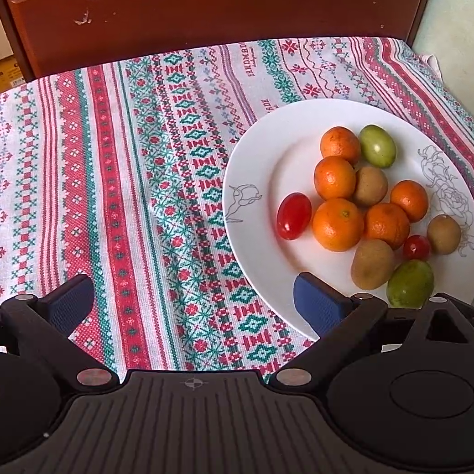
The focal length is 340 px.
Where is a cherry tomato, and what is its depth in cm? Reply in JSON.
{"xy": [294, 211], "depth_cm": 20.0}
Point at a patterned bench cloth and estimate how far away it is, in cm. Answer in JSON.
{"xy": [96, 170], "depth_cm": 24.8}
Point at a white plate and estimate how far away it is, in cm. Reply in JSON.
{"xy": [274, 159], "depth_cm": 23.8}
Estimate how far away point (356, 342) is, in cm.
7.0
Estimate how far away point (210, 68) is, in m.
0.296
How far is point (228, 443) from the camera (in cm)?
4.2
